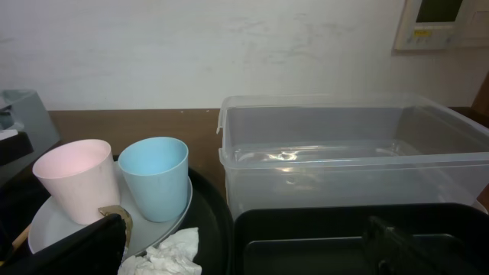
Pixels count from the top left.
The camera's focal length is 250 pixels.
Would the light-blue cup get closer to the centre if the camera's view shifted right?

no

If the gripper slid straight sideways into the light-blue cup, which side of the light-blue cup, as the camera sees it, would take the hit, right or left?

right

